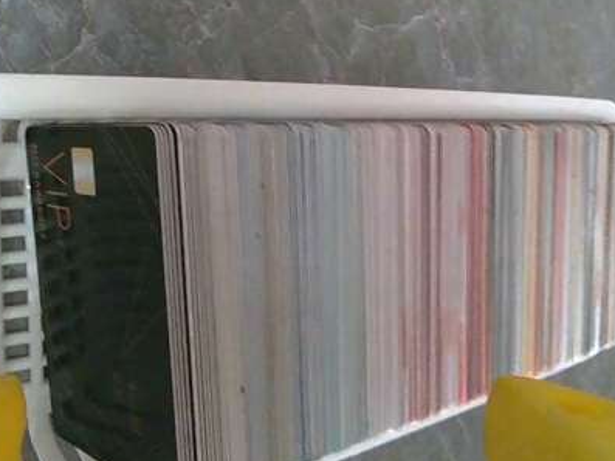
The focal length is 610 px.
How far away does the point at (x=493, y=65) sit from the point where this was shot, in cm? Approx. 26.5 centimetres.
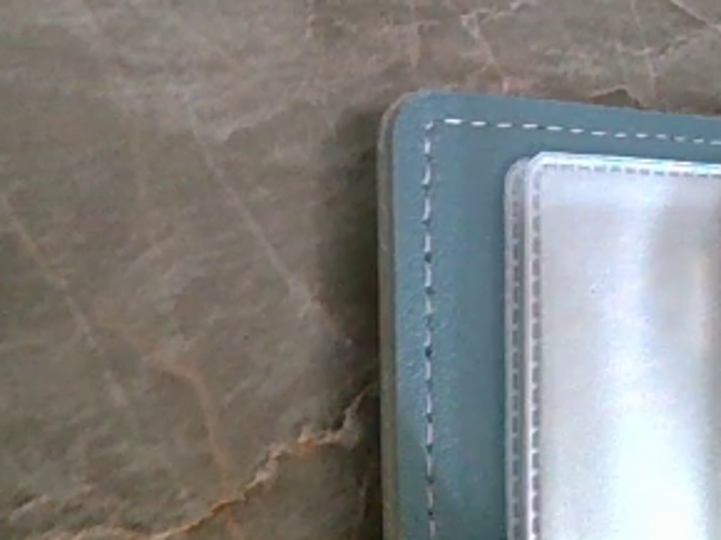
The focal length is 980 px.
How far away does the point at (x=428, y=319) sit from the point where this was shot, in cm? Approx. 9.3 centimetres.
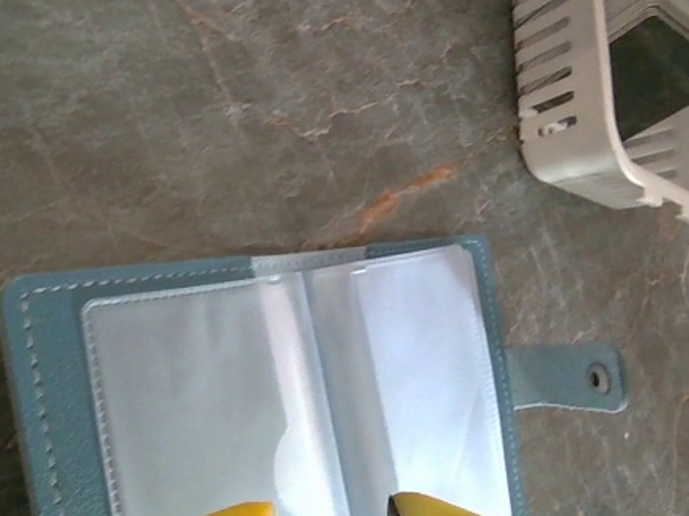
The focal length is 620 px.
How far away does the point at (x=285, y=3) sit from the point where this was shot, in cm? Approx. 18.0 centimetres.
